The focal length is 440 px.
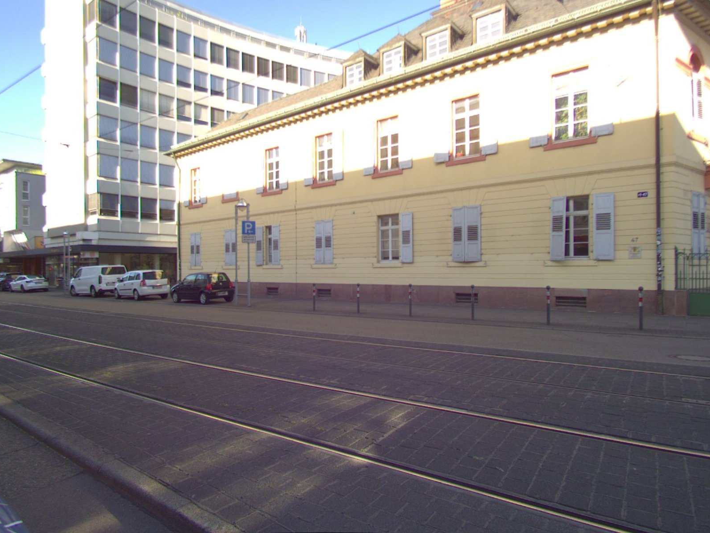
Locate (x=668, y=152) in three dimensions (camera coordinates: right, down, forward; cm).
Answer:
(899, -319, 1330)

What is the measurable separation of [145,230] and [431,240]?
3091cm

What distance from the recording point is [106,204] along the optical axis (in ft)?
120

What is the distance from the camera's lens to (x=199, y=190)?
26.9 meters

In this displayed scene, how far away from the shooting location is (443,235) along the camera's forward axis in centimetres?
1736

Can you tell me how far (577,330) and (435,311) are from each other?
5263mm

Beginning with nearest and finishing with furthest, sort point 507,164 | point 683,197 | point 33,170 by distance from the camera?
point 683,197 → point 507,164 → point 33,170

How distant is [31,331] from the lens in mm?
10678

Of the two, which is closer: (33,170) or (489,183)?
(489,183)

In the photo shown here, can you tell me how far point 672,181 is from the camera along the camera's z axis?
13245 millimetres

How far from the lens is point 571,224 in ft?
49.0

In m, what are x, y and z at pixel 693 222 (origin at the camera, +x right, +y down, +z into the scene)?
(10.21, -1.29, 14.03)

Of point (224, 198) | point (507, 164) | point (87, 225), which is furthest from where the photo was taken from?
point (87, 225)

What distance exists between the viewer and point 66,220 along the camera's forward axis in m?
38.9

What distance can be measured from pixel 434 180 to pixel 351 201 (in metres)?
4.05

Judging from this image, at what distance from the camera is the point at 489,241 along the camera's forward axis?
53.6 feet

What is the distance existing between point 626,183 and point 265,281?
53.6 feet

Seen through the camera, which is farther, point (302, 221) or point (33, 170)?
point (33, 170)

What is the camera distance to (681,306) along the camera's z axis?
13.1 m

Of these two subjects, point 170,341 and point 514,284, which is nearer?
point 170,341

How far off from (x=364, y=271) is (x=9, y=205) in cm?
5054

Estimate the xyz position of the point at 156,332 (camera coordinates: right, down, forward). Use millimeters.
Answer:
(-4728, 1522, 10295)

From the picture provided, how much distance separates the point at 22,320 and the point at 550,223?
17076 millimetres
